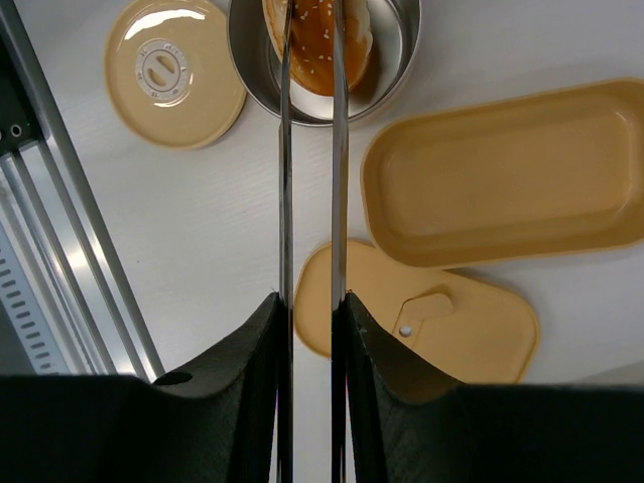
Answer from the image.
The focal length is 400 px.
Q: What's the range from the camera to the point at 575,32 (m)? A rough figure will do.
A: Roughly 0.26 m.
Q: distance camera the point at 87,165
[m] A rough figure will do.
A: Roughly 0.34 m.
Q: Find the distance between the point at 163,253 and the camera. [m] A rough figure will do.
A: Roughly 0.34 m.
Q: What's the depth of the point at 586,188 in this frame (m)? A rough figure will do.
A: Roughly 0.27 m.
